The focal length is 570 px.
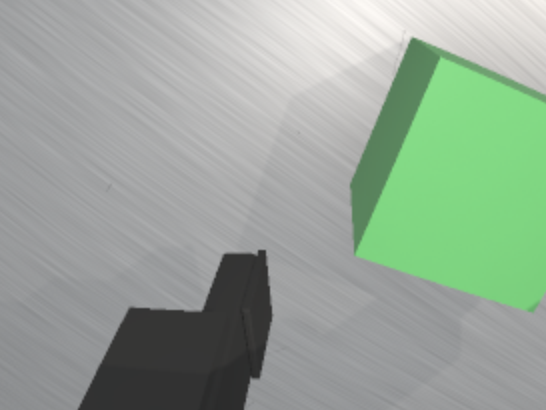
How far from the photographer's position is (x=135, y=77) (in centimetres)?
13.2

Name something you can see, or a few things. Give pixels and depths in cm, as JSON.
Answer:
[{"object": "cube", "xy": [475, 179], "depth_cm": 9.3}]

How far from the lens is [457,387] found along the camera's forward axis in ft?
0.510

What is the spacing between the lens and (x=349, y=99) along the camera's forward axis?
0.128 m

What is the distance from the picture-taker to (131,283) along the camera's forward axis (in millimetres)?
153

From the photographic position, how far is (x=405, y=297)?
0.478 feet
